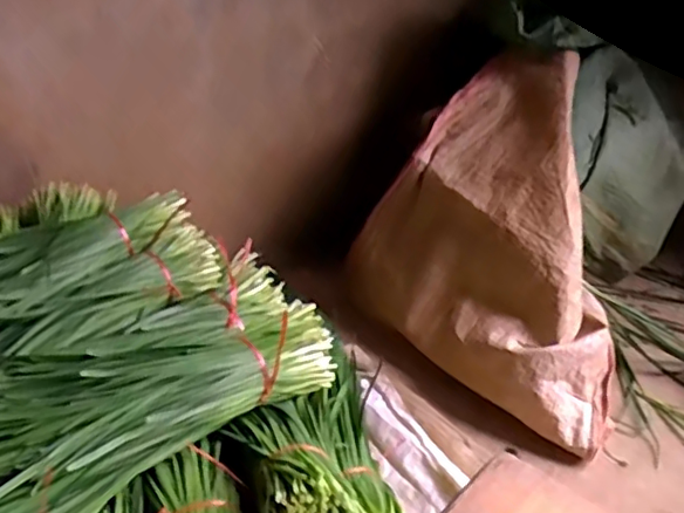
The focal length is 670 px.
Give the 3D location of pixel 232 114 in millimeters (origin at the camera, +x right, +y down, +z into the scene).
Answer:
(-221, -288, 1360)

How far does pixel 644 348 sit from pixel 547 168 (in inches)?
15.55

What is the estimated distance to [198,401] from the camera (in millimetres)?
713

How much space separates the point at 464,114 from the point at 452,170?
0.125m

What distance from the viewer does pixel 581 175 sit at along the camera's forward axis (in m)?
1.163

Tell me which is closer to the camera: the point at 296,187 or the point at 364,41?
the point at 364,41

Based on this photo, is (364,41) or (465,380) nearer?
(465,380)

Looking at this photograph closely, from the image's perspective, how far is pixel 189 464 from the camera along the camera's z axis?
72.3 centimetres

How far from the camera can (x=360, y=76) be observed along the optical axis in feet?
4.757

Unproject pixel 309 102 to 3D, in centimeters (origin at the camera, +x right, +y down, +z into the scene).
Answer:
(-6.7, -32.2, 140.4)

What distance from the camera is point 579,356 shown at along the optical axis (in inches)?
40.53

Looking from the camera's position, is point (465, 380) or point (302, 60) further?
point (302, 60)

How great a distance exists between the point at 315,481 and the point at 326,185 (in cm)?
105.4

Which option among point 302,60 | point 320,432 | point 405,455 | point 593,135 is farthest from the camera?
point 302,60

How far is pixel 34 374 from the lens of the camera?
708 millimetres

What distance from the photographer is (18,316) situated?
0.801m

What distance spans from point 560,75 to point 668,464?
0.666 m

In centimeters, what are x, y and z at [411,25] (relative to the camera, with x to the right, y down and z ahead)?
(15.3, -50.7, 147.4)

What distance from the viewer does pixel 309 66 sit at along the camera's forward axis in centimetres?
134.4

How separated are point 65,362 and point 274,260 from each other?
0.646 metres

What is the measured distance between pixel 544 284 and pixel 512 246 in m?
0.080

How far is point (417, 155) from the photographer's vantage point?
1.206 metres

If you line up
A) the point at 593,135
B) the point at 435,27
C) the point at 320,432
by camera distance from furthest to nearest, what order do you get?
the point at 435,27
the point at 593,135
the point at 320,432
